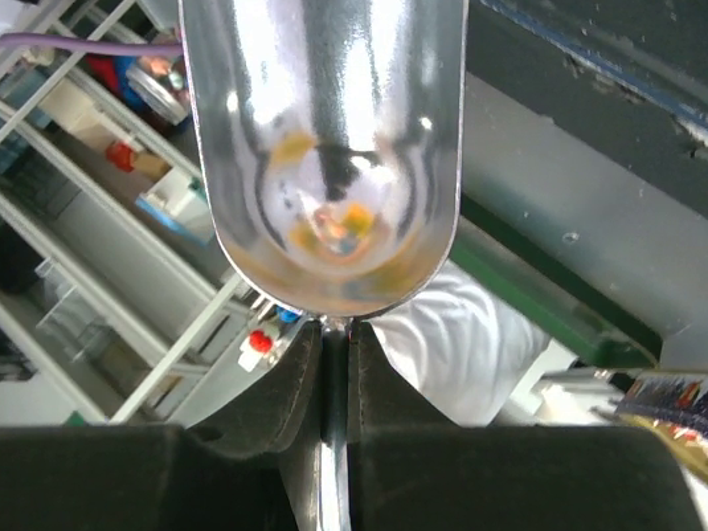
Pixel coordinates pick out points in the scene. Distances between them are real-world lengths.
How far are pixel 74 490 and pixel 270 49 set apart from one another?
0.374 feet

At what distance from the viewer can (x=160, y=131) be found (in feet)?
8.142

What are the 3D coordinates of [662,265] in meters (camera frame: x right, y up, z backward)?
(0.210, 0.000, -0.348)

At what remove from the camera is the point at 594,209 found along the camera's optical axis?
1.145 ft

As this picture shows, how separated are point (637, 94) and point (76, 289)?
2.413 m

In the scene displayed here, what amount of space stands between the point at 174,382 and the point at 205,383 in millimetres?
209

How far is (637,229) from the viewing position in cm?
33.2

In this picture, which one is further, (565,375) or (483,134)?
(565,375)

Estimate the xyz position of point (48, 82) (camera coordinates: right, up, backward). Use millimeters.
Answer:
(-1377, 823, -2328)

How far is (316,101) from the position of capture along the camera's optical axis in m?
0.130

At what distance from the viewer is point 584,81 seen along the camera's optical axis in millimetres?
247

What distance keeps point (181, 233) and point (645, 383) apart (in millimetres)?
2033

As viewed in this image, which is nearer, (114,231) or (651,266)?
(651,266)

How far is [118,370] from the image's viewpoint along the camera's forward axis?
2.211m

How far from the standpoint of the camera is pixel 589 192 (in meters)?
0.334

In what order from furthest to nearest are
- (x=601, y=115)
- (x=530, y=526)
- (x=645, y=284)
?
(x=645, y=284)
(x=601, y=115)
(x=530, y=526)

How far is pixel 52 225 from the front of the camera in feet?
8.021

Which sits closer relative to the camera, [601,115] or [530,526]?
[530,526]

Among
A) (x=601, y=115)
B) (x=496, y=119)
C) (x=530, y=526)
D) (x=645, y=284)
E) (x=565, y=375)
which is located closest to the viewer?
(x=530, y=526)

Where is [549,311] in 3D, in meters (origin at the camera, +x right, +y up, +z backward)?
(0.230, -0.054, -0.606)

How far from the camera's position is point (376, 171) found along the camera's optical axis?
0.134 metres

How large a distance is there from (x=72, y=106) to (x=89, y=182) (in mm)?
461

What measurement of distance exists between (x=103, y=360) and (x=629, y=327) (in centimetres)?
223.6
